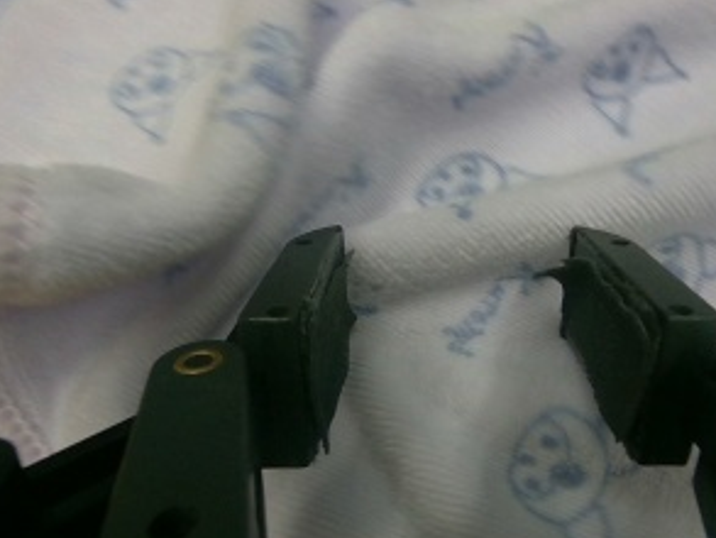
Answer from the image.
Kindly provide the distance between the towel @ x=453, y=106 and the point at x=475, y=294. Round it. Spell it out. five centimetres
